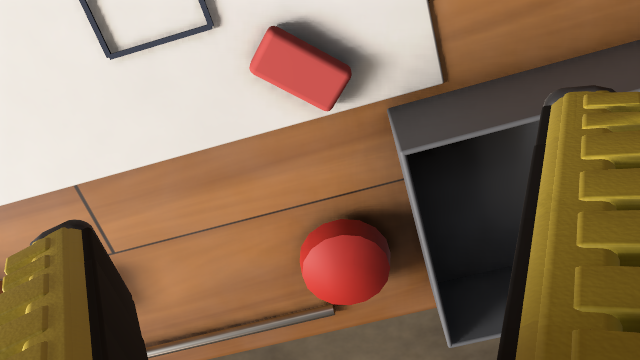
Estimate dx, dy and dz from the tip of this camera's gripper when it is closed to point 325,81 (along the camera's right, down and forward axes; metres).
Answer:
(0.003, -0.060, 0.174)

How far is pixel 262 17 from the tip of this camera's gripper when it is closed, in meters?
0.197

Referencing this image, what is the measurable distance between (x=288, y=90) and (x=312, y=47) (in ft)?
0.087

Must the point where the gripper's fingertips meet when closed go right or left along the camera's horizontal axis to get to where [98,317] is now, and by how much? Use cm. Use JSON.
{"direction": "left", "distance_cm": 4.0}

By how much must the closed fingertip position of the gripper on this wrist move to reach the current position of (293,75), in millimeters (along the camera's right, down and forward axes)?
(-14, -63, 172)

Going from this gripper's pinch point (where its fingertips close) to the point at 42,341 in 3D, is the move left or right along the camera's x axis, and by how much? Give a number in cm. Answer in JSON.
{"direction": "left", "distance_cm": 4.8}

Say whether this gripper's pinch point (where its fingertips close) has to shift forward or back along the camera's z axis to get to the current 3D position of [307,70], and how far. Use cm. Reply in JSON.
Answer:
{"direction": "forward", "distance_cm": 17.1}

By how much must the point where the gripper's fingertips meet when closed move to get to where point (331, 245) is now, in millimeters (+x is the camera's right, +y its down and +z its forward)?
(7, 33, 212)

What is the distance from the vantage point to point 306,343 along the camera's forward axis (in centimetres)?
144.2

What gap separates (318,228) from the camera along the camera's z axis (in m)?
0.366

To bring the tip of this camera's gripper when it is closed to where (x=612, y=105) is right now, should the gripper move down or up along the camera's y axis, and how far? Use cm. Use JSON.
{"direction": "up", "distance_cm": 2.1}

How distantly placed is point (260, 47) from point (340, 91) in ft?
0.162

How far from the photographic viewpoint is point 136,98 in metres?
0.332

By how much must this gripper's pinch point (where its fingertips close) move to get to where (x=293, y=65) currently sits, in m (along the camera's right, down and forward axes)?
(-0.014, -0.068, 0.169)

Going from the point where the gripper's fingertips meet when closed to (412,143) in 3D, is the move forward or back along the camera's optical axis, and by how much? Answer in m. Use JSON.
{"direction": "forward", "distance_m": 0.151}

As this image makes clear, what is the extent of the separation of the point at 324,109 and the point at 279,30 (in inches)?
1.95

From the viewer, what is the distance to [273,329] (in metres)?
0.413

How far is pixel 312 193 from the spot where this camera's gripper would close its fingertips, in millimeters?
227

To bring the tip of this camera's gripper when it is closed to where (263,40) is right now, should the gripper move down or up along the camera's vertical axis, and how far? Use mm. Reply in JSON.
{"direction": "up", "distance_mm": 81}

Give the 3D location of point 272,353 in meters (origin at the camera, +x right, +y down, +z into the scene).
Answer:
(-0.120, 0.439, 1.457)
